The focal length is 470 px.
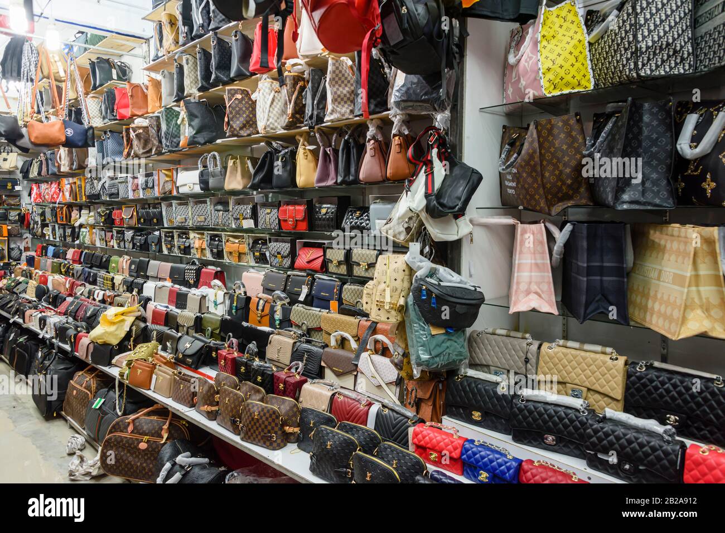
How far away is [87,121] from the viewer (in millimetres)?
5672

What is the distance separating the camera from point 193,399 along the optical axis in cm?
353

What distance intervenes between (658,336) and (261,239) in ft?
11.1

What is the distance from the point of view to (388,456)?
222cm

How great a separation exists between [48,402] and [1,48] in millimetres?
6067

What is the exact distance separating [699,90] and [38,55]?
5809mm

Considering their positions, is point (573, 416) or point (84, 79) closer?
point (573, 416)

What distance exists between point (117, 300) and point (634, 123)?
5.69 meters

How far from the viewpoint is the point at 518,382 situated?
2420 mm

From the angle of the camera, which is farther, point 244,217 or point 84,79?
point 84,79

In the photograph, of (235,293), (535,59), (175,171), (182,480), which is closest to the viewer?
(535,59)

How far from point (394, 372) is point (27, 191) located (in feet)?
36.5

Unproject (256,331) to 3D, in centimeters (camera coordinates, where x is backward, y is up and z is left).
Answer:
(-389, -54, 89)

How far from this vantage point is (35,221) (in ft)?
31.5

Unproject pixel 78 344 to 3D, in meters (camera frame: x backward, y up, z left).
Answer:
(-5.02, -0.84, 3.05)

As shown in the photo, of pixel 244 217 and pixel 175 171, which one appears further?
pixel 175 171

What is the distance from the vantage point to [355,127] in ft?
11.6

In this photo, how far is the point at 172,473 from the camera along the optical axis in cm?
303

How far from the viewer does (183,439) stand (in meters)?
3.55

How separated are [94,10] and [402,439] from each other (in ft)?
22.3

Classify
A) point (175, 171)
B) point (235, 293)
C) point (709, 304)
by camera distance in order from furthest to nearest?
point (175, 171)
point (235, 293)
point (709, 304)

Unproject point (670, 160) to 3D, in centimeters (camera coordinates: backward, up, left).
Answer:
(-194, 44, -128)
